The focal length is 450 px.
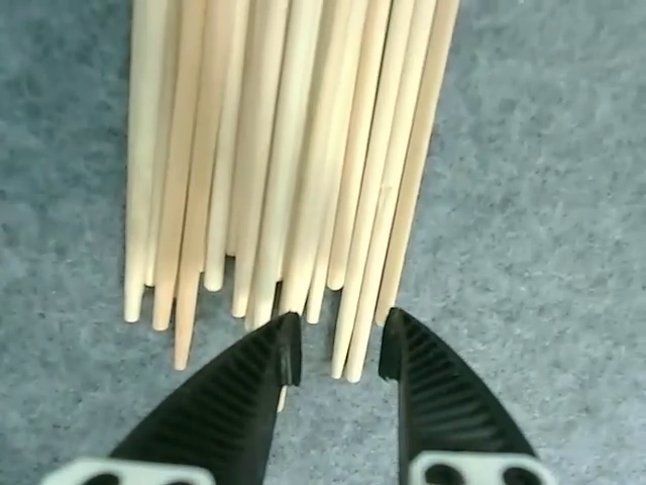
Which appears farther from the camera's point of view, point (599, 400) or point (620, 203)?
point (599, 400)

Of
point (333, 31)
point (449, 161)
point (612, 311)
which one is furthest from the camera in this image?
point (612, 311)

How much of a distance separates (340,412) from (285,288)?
5.9 centimetres

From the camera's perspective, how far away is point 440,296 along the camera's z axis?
0.494 feet

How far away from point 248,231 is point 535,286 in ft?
0.317

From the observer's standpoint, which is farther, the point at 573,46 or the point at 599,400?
the point at 599,400

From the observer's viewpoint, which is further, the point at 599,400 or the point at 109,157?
the point at 599,400

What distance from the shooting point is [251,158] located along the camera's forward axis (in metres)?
0.117

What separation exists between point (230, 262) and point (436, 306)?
0.069m

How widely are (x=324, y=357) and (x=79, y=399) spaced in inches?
3.25

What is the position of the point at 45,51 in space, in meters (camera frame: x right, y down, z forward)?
(-0.072, -0.048, 0.113)

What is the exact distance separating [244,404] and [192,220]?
54 millimetres

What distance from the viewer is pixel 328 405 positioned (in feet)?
0.534

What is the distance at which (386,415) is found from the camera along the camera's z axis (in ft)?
0.548

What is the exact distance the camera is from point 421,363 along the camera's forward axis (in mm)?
104

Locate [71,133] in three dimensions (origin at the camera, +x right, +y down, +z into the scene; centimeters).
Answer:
(-7.0, -2.9, 12.1)

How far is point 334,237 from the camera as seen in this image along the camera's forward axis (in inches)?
5.32

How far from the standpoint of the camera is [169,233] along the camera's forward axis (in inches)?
4.95

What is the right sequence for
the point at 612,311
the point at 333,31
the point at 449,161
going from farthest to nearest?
the point at 612,311, the point at 449,161, the point at 333,31

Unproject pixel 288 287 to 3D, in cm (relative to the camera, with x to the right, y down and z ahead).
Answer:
(-1.3, 1.3, 13.3)

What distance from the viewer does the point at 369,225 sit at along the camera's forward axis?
0.135 metres

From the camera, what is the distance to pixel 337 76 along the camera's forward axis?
113 mm
